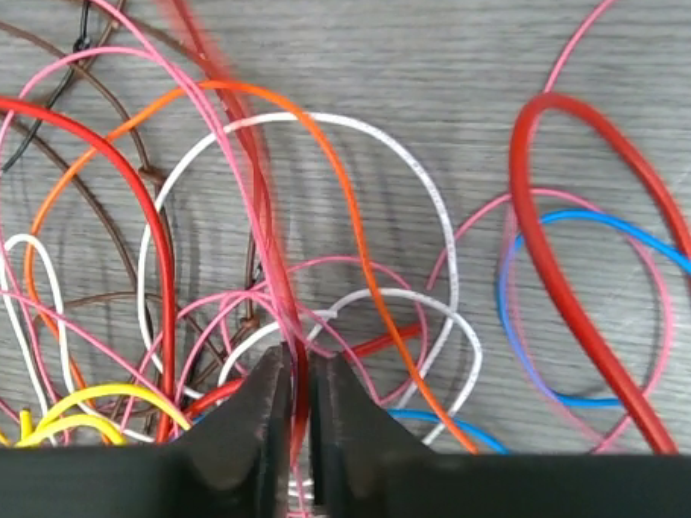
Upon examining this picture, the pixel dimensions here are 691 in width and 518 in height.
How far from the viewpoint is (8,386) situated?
18.9cm

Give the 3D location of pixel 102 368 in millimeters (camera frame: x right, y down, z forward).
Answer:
(-75, 34, 179)

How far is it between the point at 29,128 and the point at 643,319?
0.174 meters

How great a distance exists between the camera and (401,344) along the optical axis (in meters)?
0.152

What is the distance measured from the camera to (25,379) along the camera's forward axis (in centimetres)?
18.7

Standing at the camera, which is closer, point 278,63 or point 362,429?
point 362,429

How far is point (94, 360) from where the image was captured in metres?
0.179

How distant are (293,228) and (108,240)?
0.058m

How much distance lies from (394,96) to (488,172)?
29mm

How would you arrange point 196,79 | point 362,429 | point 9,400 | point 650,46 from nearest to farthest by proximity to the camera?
point 362,429 < point 650,46 < point 196,79 < point 9,400

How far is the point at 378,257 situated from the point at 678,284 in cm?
7.0

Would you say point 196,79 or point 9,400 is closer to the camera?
point 196,79

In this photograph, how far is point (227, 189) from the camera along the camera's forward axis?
160 millimetres

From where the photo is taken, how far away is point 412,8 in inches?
5.65

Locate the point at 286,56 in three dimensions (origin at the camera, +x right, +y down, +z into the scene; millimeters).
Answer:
(-15, -51, 152)

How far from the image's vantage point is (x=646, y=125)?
13.6cm

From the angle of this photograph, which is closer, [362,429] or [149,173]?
[362,429]

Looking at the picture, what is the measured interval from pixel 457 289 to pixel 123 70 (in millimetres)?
107

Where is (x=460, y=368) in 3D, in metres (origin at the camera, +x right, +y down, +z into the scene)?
(0.029, 0.028, 0.153)

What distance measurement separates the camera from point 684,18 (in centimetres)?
13.2

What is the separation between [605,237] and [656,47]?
0.042m

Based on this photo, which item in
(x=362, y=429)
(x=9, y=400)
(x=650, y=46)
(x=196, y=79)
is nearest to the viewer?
(x=362, y=429)

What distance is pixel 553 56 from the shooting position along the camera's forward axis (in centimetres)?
13.8
